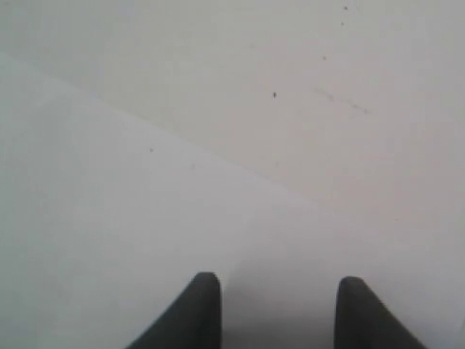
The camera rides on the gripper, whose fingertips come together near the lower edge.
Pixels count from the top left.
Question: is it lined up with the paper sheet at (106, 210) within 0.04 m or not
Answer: no

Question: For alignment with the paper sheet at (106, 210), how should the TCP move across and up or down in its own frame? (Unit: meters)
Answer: 0.054 m left and 0.021 m up

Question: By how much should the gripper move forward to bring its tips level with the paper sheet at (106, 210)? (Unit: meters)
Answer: ~0.035 m

